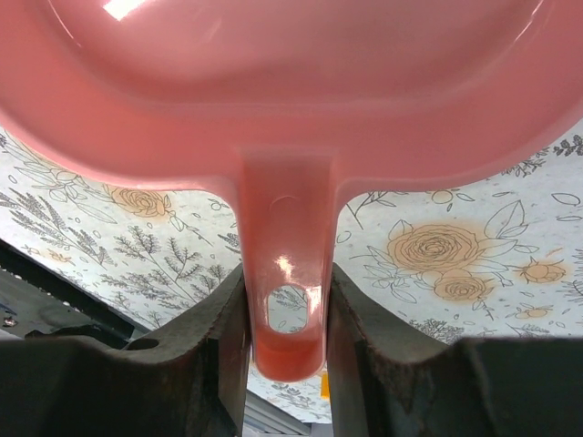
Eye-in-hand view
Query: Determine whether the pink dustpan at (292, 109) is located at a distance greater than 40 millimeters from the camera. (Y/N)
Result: Y.
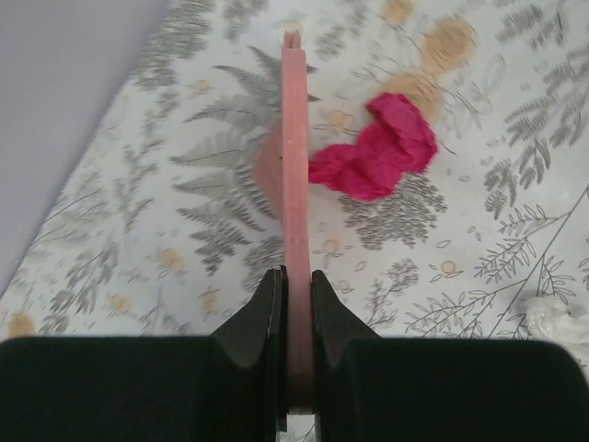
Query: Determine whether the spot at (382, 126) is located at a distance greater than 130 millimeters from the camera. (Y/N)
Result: Y.
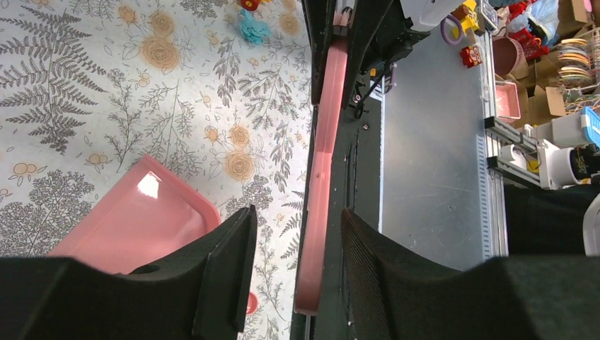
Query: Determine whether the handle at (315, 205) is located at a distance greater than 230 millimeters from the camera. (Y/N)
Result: N.
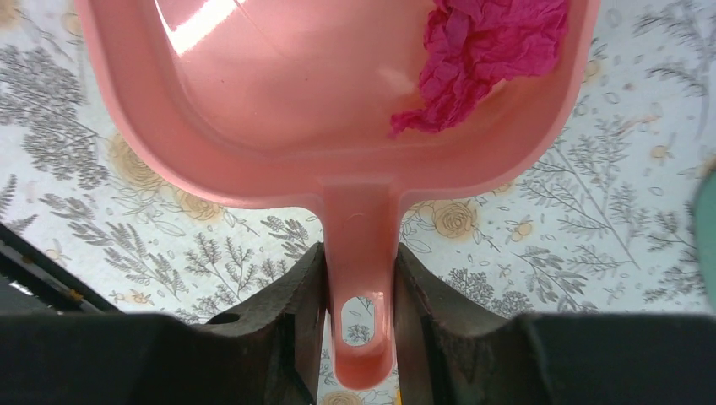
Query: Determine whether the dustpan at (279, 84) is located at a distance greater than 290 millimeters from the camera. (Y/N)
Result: N.
